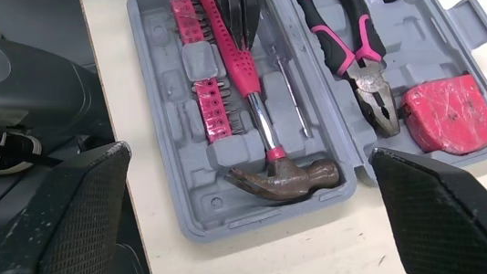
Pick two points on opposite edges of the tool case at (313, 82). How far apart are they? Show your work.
Real size ≈ 25.2 cm
Opposite edges: (154, 120), (485, 42)
Size in pixels = √((485 - 154)² + (120 - 42)²) = 340 px
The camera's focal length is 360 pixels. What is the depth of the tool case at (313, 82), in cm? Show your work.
Distance = focal length · real size / size in pixels = 360 · 25.2 / 340 = 26.7 cm
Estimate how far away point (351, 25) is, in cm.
28.8
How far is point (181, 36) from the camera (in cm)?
26.7
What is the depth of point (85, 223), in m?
0.069
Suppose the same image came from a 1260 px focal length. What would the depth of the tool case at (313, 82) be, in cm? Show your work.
Distance = focal length · real size / size in pixels = 1260 · 25.2 / 340 = 93.4 cm
